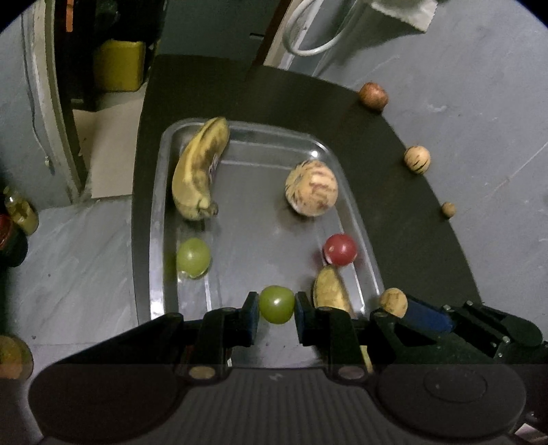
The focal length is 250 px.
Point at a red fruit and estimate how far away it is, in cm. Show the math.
Pixel: (340, 249)
Edge pixels: (322, 250), (357, 250)
Size in pixels = 357 - 322 = 35 px
Real size ≈ 3.2 cm
Distance = focal length · real size / size in pixels = 250 · 3.2 / 35 = 22.9 cm
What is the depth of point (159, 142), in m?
0.235
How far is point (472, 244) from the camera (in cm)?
35.2
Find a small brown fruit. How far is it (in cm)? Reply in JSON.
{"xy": [394, 301], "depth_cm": 18.4}
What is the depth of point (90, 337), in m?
0.661
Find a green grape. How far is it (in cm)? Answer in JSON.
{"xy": [276, 304], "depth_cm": 14.3}
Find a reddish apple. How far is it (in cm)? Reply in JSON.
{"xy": [373, 96], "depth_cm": 44.1}
